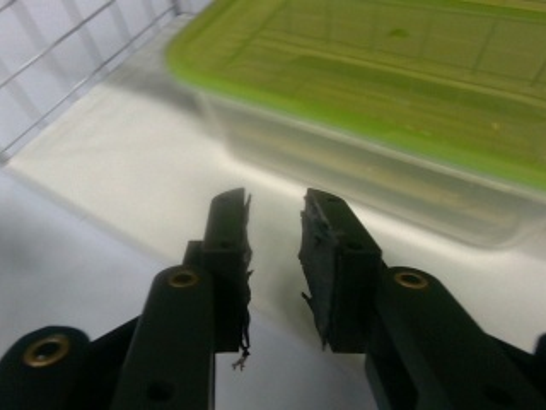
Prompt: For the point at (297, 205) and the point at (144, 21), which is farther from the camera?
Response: The point at (144, 21).

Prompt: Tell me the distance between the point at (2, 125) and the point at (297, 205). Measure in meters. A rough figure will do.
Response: 0.20 m.

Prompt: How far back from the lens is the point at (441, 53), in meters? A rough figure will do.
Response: 0.20 m.

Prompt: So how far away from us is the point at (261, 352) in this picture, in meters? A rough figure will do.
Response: 0.14 m.

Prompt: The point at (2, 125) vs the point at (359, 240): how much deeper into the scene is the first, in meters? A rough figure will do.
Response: 0.14 m.

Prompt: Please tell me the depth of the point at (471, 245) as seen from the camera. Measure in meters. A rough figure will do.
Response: 0.14 m.

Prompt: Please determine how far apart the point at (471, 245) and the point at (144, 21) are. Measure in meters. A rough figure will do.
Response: 0.26 m.

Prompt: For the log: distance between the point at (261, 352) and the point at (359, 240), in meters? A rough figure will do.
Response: 0.08 m.

